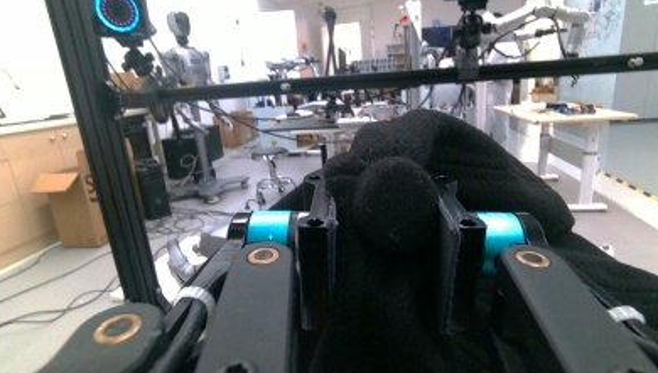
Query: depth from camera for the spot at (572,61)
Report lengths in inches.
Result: about 32.3 in
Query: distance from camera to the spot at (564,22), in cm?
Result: about 240.0 cm
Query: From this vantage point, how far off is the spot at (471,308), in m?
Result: about 0.078 m
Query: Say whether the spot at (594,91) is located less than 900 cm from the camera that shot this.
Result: yes
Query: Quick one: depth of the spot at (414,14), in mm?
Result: about 1975 mm
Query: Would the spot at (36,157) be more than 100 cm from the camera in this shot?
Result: yes
